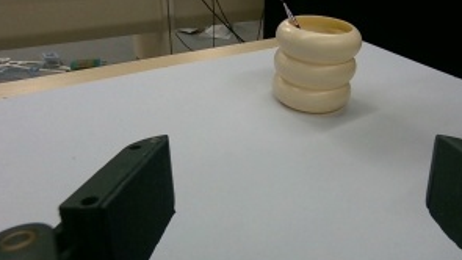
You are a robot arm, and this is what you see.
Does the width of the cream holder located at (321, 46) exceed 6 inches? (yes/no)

no

